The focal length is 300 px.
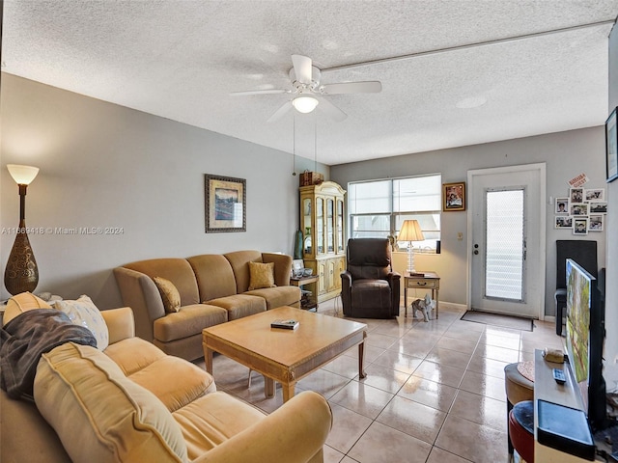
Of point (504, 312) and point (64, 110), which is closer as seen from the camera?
point (64, 110)

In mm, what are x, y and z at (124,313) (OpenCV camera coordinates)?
(-1435, 633, 2328)

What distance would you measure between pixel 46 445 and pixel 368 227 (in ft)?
17.7

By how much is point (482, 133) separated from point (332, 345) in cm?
362

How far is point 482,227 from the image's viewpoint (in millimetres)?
4539

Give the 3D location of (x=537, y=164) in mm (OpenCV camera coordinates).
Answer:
(3129, -919, 4109)

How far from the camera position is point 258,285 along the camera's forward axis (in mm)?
3934

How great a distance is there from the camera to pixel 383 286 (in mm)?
4160

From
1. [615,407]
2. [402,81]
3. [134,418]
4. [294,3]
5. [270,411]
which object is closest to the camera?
[134,418]

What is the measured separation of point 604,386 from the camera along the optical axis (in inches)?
42.4

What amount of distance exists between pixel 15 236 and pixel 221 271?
190 cm

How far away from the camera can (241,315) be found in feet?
10.6

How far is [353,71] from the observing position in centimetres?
243

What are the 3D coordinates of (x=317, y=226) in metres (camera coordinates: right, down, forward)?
(0.14, -0.09, 5.17)

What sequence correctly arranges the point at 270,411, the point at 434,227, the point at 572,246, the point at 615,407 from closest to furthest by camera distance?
the point at 615,407
the point at 270,411
the point at 572,246
the point at 434,227

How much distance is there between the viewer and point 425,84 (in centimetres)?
265

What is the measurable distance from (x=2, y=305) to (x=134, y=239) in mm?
1196

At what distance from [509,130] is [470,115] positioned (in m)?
0.99

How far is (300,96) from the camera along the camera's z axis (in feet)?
7.71

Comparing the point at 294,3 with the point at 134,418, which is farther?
the point at 294,3

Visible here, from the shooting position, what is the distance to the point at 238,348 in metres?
2.09

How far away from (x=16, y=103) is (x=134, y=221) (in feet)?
4.38

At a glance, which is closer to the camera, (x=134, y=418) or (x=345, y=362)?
(x=134, y=418)
